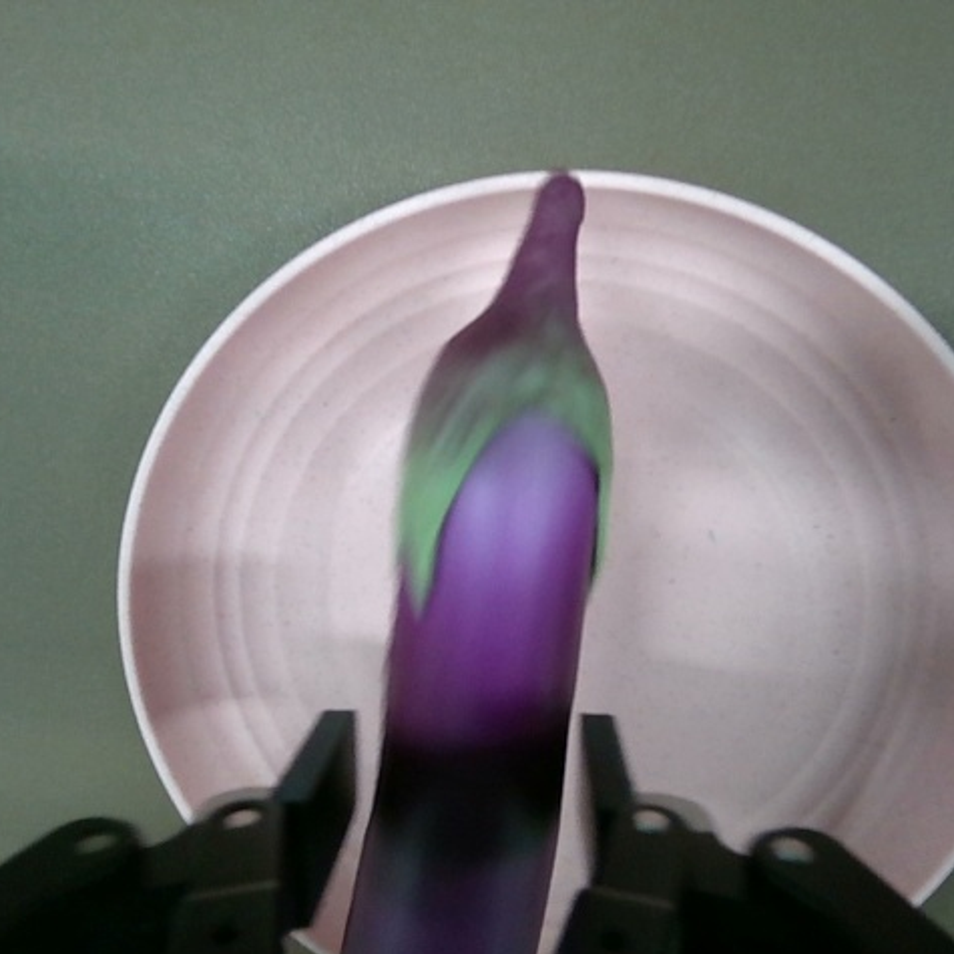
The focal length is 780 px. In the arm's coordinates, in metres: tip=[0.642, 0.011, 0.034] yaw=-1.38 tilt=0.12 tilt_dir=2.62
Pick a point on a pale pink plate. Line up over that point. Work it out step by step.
Pale pink plate: pixel (814, 641)
Spot straight below the gripper: (465, 784)
Error right in the picture: about 0.078 m
Error up in the picture: about 0.023 m
Picture right, in the arm's axes = (cos(yaw), sin(yaw)) = (cos(-1.38), sin(-1.38)) = (0.190, -0.982)
Picture up, in the arm's axes = (-sin(yaw), cos(yaw)) = (0.982, 0.190)
Move = error right * picture right + error up * picture up = 0.078 * (0.190, -0.982) + 0.023 * (0.982, 0.190) = (0.037, -0.072) m
Target = tip + move = (0.642, 0.011) + (0.037, -0.072) = (0.679, -0.061) m
Length of the move = sqrt(0.037^2 + (-0.072)^2) = 0.081 m
Lined up before moving (within 0.02 m)? 0.081 >= 0.02, so no
